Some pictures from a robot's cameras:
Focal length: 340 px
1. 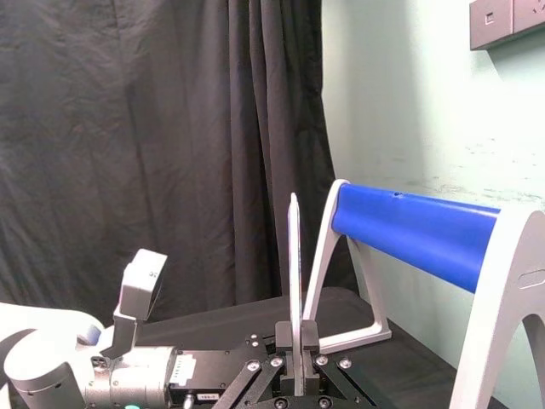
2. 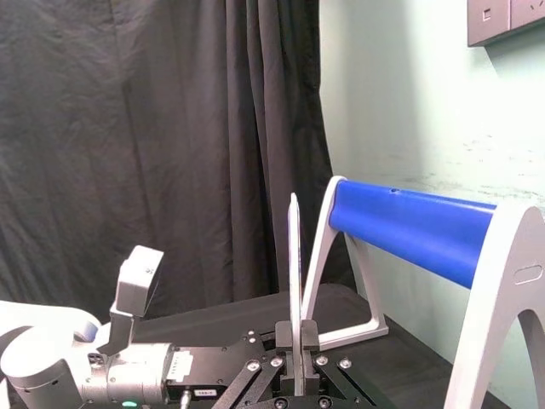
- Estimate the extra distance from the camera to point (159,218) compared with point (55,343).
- Point (159,218) is 87.3 cm farther back.
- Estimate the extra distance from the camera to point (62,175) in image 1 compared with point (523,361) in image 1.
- About 52.1 cm further away.
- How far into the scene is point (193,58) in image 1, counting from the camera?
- The camera is 110.5 cm from point (193,58) in image 1.
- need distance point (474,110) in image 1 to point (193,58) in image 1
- Around 85.4 cm.
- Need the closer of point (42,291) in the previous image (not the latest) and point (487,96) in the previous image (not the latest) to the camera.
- Point (487,96) in the previous image (not the latest) is nearer the lens.
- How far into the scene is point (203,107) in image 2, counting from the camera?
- Close to 110.3 cm.
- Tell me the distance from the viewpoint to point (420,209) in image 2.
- Looks like 32.7 cm.
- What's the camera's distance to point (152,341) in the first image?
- Close to 61.9 cm.
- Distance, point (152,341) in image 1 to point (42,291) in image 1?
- That's roughly 91.0 cm.
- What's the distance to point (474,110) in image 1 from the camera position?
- 68.7 cm.
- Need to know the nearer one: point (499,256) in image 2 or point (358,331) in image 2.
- Should be point (499,256) in image 2.
